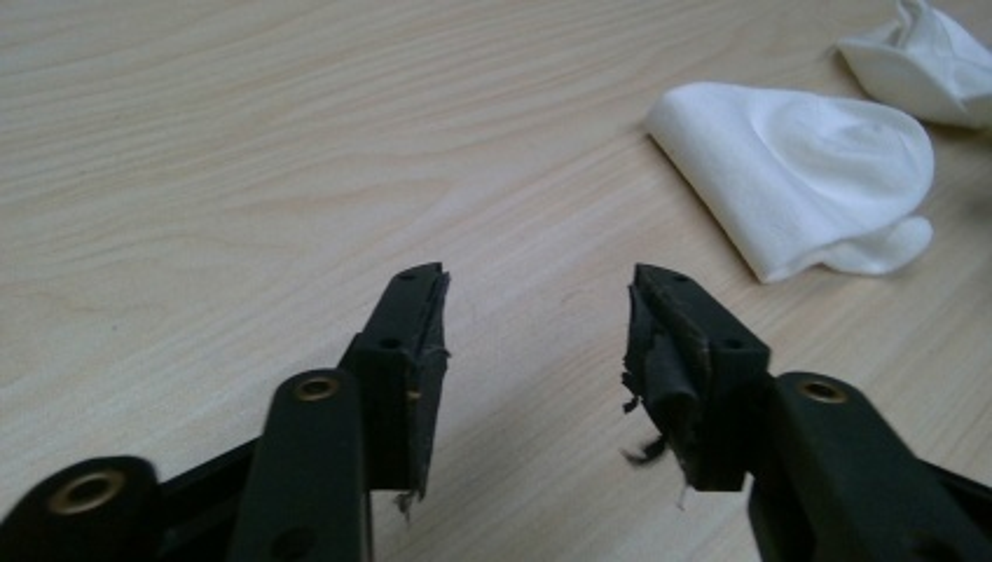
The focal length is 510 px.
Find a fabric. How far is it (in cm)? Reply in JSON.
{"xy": [803, 165], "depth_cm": 18.8}
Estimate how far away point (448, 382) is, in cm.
13.9
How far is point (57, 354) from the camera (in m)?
0.127
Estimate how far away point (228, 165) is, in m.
0.169
